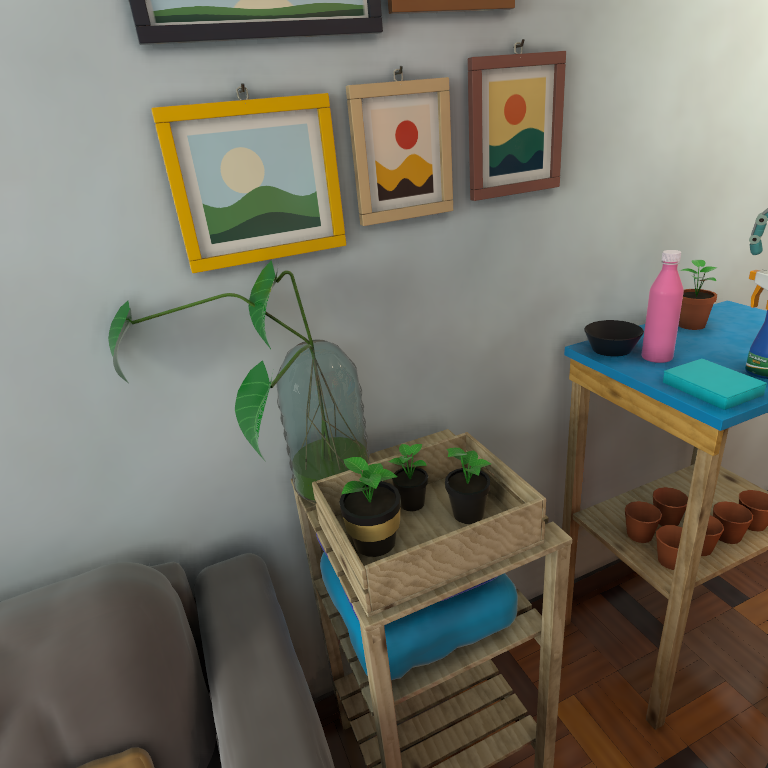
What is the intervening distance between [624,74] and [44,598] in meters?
1.359

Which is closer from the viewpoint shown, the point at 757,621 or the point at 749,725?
the point at 749,725

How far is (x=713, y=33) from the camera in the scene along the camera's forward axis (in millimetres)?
1122

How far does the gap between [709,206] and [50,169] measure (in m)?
1.352

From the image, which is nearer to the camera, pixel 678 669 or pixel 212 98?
pixel 212 98

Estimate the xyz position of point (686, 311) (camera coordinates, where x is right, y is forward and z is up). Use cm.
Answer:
(68.6, 124.5, 16.4)

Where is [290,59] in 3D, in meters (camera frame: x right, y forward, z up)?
(-0.142, 0.831, 0.491)

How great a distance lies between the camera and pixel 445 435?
1.167 metres

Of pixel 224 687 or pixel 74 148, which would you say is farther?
pixel 224 687

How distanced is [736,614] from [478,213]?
139.6cm

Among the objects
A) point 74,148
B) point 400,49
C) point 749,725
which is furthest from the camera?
point 749,725

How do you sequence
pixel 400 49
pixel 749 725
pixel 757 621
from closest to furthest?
pixel 400 49, pixel 749 725, pixel 757 621

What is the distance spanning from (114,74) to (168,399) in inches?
19.40

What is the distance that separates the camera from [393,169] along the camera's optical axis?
947mm

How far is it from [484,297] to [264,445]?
0.536 meters

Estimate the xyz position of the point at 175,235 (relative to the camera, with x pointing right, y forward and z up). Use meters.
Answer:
(-0.326, 0.858, 0.232)

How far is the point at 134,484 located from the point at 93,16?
71.6 centimetres

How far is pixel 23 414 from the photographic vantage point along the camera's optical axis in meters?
0.866

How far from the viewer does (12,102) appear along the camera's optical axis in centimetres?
72.0

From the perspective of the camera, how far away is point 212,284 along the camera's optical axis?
90.8cm

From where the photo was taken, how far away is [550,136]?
1046 mm

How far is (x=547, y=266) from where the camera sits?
1.173m

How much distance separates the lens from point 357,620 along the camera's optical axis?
0.928 meters
